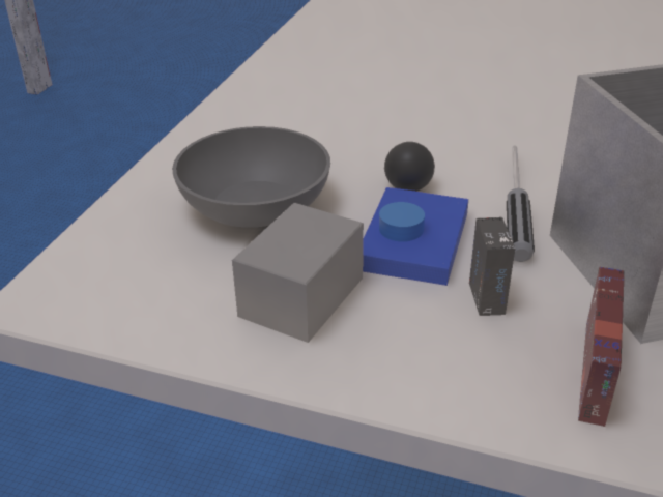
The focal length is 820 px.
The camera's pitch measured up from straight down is 54°.
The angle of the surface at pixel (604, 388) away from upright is 0°.
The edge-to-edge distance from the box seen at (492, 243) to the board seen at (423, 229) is 1.4 cm.
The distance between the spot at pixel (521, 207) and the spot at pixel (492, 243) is 11.2 cm.
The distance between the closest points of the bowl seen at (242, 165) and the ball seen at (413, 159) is 4.7 cm.
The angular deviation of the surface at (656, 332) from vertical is 0°.
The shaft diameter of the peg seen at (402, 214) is 3.2 cm.
